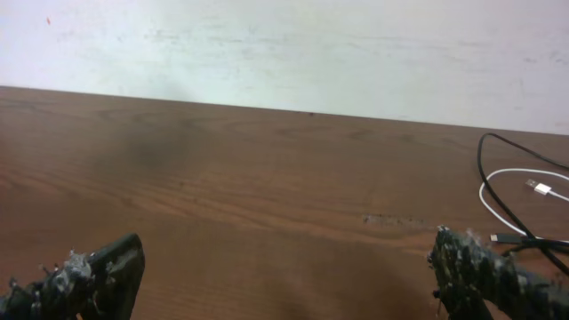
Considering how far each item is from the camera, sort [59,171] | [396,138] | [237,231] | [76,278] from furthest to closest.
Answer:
[396,138], [59,171], [237,231], [76,278]

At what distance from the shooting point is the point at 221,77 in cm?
62.7

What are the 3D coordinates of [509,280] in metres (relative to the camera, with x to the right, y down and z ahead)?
(0.051, 0.027, 0.064)

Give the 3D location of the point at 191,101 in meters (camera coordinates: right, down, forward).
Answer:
(-0.211, -0.133, 0.673)

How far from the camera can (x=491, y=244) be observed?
31.5 centimetres

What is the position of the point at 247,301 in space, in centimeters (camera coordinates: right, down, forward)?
(-3.1, 12.9, 26.0)

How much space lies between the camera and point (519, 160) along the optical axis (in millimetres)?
463

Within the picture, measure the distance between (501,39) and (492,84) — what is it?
0.08 metres

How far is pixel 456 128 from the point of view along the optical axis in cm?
56.0

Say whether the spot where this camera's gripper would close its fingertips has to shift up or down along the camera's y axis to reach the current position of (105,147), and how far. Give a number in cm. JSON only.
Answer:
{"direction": "up", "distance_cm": 5.5}

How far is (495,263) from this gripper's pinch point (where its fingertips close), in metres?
0.06

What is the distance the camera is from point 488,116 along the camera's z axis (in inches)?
21.66

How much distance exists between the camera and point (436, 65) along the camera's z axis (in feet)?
1.72

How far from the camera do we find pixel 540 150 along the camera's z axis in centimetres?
48.8

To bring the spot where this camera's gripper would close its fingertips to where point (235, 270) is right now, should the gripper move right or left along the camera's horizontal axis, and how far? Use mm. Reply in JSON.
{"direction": "left", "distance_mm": 47}

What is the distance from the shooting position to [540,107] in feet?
1.72

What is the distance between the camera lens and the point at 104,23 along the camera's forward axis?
620mm

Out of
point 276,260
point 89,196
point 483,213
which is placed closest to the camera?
point 276,260

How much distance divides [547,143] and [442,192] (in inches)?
11.30

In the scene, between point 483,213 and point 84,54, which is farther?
point 84,54

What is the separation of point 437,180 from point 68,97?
82.8 cm

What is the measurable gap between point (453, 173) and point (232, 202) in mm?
329

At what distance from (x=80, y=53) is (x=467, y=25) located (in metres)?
0.81

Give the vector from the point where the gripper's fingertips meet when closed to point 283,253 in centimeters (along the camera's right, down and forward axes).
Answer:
(0.2, 6.6, 21.1)

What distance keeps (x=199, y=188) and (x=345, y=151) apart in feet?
0.79

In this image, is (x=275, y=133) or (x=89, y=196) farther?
(x=275, y=133)

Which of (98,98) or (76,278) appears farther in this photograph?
(98,98)
